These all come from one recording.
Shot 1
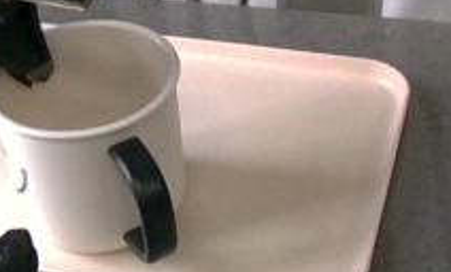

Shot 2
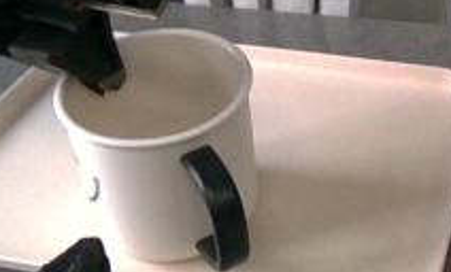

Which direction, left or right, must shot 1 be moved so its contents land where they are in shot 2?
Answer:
Right
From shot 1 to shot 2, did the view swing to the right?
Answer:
No
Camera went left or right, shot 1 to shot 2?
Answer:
Left
